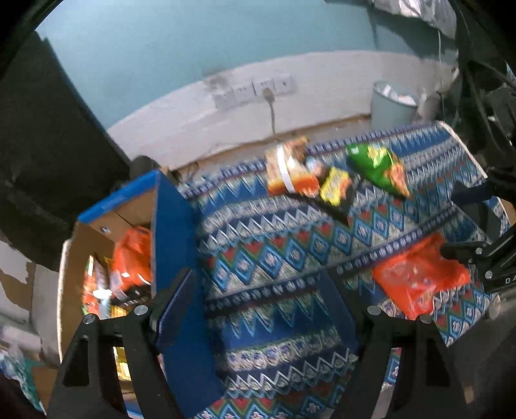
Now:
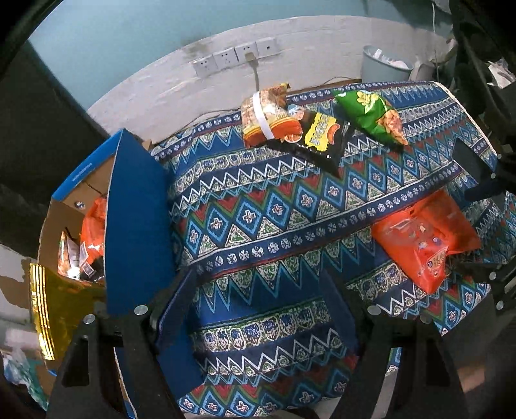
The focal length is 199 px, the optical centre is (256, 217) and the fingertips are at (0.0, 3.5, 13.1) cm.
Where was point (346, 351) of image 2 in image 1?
[347, 369]
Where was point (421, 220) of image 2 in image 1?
[415, 263]
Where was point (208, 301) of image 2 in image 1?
[234, 329]
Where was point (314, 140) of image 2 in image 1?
[328, 193]
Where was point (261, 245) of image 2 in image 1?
[280, 284]
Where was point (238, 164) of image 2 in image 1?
[262, 212]
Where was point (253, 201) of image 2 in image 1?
[274, 246]
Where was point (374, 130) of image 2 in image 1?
[381, 181]
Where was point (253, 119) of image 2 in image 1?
[278, 174]
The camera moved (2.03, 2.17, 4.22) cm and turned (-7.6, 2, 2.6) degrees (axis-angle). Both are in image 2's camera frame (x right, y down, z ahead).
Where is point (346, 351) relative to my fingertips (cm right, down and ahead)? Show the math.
Same point in image 1: (347, 369)
Lens distortion: too large to triangulate
Depth by eye ≈ 14.5 cm
Right of the camera ≈ 8.7 cm
Down from the camera ≈ 13.0 cm
Offset = (right, down, depth) - fingertips = (8.7, 13.0, 14.5) - (0.0, 3.5, 13.1) = (8.7, 9.5, 1.4) cm
Between the fingers? no
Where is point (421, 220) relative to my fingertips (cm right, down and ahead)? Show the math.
Same point in image 1: (415, 263)
Lens distortion: too large to triangulate
Depth by eye ≈ 16.0 cm
Right of the camera ≈ 17.8 cm
Down from the camera ≈ 0.4 cm
Offset = (right, down, depth) - fingertips = (17.8, 0.4, 16.0) - (0.0, 3.5, 13.1) = (17.8, -3.1, 2.9) cm
Between the fingers? no
